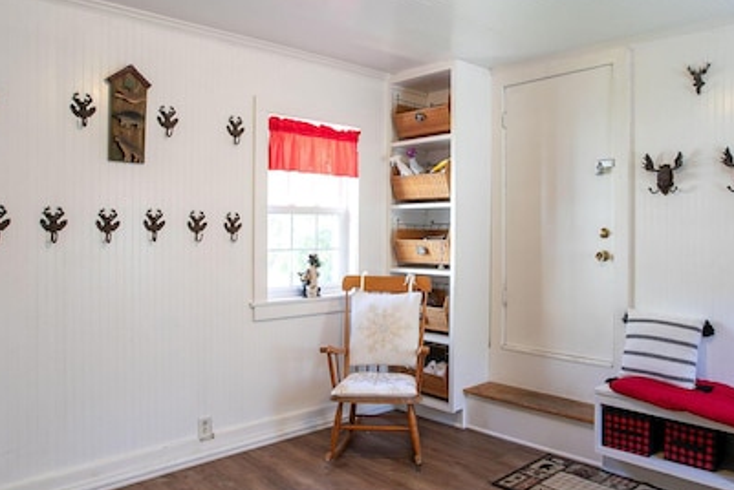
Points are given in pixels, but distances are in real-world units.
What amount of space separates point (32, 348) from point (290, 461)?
1.41 metres

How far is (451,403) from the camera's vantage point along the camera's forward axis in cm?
371

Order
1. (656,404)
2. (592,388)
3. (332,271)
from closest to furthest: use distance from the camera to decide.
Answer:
(656,404) < (592,388) < (332,271)

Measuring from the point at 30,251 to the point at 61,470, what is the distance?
41.1 inches

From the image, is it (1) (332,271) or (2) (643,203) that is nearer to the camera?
(2) (643,203)

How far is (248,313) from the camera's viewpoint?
349cm

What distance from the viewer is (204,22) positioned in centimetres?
319

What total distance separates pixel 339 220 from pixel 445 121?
99 centimetres

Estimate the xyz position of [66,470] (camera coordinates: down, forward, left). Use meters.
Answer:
(1.07, 2.88, 1.40)

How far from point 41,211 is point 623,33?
3.11 m

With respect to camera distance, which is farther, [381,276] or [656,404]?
[381,276]

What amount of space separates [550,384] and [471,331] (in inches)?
23.5

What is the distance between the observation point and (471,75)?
374 cm

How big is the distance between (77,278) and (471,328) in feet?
7.50

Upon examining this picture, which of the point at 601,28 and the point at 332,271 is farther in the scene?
the point at 332,271

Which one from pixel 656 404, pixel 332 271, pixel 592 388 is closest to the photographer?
pixel 656 404

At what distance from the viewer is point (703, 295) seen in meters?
2.90

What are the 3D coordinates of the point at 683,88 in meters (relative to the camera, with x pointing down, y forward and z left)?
(-0.85, 2.96, -1.73)

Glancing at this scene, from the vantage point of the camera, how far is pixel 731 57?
2.78 metres

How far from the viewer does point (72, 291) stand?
114 inches

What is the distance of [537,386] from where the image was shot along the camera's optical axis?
3.62m

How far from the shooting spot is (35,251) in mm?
2797

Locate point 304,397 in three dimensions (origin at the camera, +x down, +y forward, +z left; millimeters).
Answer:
(978, 3757, 385)
